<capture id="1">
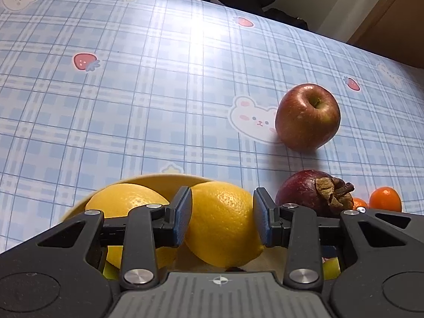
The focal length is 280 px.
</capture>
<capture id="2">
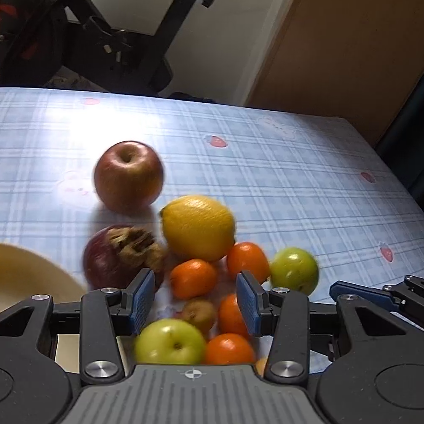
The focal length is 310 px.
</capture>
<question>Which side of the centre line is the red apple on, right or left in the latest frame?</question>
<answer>left</answer>
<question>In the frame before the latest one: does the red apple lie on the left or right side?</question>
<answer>right</answer>
